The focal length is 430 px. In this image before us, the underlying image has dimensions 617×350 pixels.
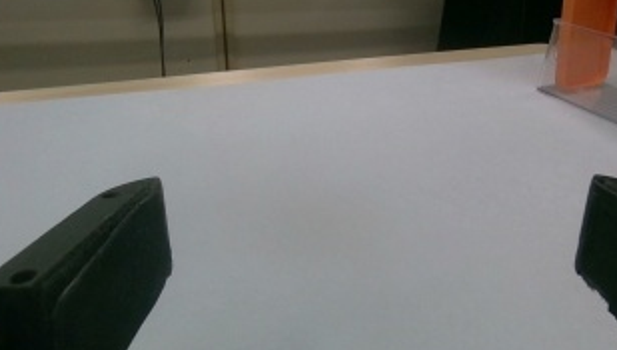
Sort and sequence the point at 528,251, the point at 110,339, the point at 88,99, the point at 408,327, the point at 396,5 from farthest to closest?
the point at 396,5
the point at 88,99
the point at 528,251
the point at 408,327
the point at 110,339

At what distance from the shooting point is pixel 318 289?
211mm

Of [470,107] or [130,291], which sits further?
[470,107]

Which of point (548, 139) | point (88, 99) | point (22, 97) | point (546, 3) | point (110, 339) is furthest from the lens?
point (546, 3)

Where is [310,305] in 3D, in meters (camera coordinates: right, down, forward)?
(0.001, 0.060, 0.203)

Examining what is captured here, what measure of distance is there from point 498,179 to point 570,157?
80 millimetres

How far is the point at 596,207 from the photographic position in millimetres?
84

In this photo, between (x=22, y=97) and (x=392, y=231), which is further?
(x=22, y=97)

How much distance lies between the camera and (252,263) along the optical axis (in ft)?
0.740

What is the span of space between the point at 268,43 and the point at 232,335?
1.507 m

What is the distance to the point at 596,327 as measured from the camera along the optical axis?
0.192m

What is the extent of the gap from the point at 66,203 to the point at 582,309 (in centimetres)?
28.6

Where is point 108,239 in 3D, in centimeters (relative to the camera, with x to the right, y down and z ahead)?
(-3.3, 1.1, 7.3)

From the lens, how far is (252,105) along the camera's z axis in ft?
1.299

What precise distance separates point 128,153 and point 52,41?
1215 mm

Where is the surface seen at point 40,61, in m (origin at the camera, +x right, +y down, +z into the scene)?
(-0.789, -0.337, 1.307)

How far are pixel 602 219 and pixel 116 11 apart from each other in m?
1.477

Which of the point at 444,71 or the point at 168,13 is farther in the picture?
the point at 168,13

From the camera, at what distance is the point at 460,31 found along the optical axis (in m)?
1.464

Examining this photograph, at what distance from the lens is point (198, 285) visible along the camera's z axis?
21.2 centimetres

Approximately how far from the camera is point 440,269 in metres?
0.223

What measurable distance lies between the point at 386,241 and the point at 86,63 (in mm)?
1385

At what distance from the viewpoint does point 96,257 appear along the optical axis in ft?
0.228
